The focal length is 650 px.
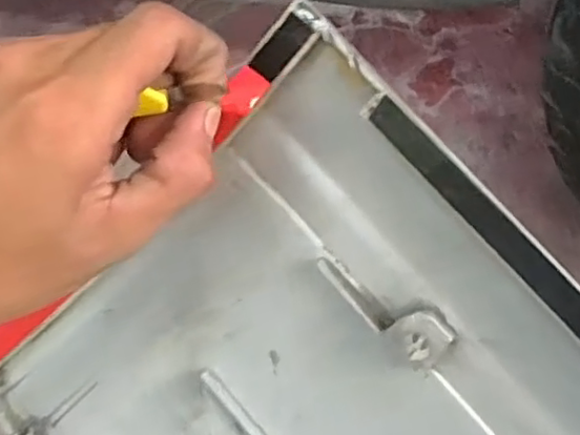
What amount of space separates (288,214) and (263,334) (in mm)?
55

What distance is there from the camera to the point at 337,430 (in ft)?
0.950

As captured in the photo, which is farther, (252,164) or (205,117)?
(252,164)

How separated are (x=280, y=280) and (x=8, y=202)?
0.121 meters

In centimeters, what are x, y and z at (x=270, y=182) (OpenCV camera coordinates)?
(-0.7, -1.6, 28.4)

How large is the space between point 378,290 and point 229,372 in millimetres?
78

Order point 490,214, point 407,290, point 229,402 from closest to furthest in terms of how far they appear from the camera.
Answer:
point 490,214, point 407,290, point 229,402

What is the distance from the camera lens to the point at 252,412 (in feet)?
0.981

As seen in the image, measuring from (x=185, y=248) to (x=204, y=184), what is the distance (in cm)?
8.0

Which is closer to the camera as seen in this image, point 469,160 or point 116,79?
point 116,79

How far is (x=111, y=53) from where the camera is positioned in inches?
7.88

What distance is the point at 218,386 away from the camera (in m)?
0.302

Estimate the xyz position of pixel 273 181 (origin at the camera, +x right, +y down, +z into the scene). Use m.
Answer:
(-0.006, -0.016, 0.284)

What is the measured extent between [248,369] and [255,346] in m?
0.010

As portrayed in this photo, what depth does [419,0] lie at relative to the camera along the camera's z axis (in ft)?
1.697

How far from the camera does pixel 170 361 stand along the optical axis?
31.2cm

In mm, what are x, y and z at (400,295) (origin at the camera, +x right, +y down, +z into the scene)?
(47, 32, 271)

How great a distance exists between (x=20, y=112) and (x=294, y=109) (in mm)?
111

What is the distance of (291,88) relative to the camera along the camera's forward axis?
269 millimetres

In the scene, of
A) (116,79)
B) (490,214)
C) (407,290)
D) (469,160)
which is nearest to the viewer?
(116,79)

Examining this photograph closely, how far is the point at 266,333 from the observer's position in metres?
0.297

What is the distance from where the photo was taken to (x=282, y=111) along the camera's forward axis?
0.901ft

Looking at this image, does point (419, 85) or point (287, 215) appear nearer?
point (287, 215)
